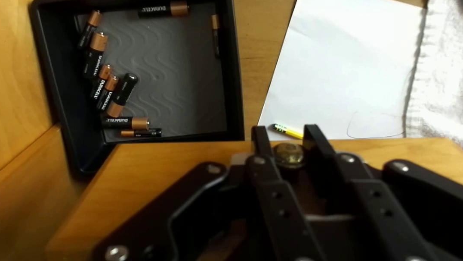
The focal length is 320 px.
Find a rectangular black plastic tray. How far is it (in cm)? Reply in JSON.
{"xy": [187, 93], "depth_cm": 33.2}
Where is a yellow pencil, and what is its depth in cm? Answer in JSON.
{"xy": [281, 128], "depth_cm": 36.3}
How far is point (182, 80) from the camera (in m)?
0.327
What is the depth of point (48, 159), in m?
0.277
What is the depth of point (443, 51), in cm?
32.4
